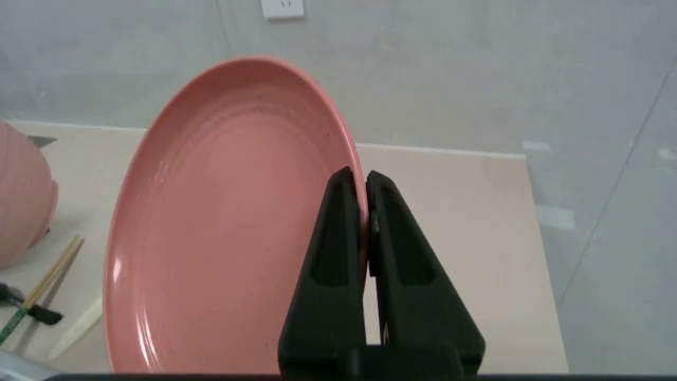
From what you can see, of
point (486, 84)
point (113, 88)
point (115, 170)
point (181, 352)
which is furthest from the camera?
point (113, 88)

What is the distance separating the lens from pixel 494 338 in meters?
0.389

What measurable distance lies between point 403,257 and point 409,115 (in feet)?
2.243

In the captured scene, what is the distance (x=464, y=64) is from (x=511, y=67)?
7.9 centimetres

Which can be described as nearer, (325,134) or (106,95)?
(325,134)

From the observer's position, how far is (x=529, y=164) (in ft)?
2.283

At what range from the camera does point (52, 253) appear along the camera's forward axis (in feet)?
1.907

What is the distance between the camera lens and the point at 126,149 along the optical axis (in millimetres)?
877

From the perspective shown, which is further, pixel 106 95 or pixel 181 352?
pixel 106 95

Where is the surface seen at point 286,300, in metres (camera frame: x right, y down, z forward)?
(-0.020, 0.045, 0.143)

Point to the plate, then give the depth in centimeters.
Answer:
[223, 221], 16.9 centimeters

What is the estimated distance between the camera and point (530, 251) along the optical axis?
483 millimetres

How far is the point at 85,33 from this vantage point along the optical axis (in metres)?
0.899

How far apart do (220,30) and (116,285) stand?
717 mm

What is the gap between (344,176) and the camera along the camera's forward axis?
0.371ft

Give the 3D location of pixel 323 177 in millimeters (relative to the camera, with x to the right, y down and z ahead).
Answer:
(-5, -6, 137)

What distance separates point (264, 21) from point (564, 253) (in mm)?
853

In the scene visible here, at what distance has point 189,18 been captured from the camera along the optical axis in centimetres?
76.7
